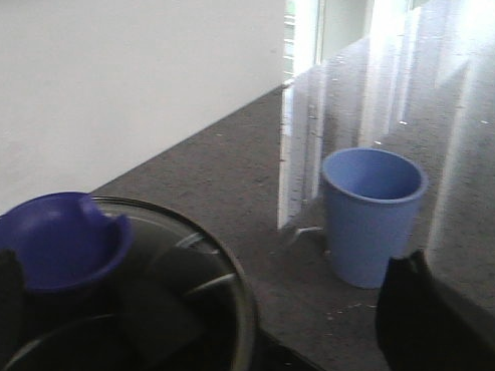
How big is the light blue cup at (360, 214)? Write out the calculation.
Actual size ≈ 12.0 cm
Edge pixels: (338, 276), (383, 151)
Apparent size = √((383 − 338)² + (276 − 151)²) = 133 px
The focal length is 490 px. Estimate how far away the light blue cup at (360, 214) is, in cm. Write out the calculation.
Depth = focal length × actual size ÷ apparent size = 490 × 12.0 ÷ 133 = 44.2 cm
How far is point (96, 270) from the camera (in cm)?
22.5
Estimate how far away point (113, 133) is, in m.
0.573
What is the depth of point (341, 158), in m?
0.442
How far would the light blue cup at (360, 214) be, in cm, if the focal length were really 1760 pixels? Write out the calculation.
Depth = focal length × actual size ÷ apparent size = 1760 × 12.0 ÷ 133 = 158.8 cm
